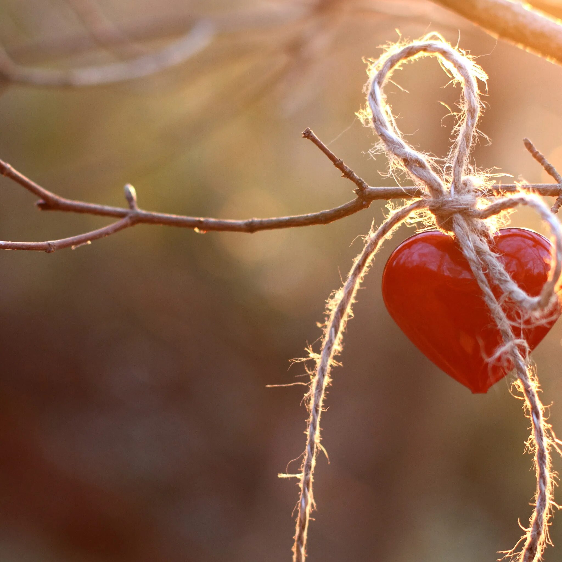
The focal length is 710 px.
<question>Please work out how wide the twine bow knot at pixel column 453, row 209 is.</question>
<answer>1.1 cm wide.</answer>
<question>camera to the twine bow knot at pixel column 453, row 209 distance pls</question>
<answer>Close to 16.7 cm.</answer>
